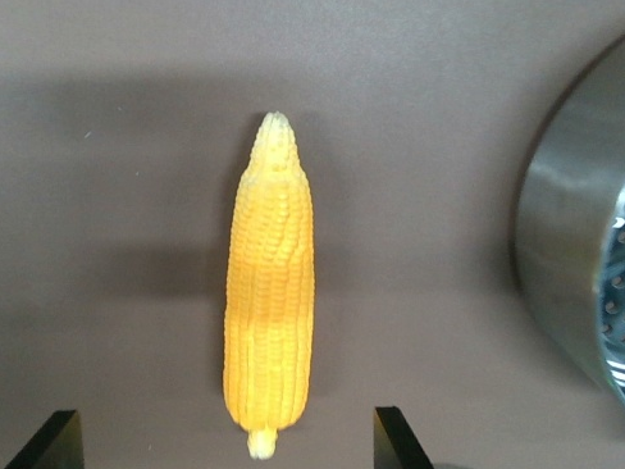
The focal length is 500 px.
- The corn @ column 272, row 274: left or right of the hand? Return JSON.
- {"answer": "right"}
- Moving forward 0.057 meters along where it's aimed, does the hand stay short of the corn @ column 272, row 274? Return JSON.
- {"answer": true}
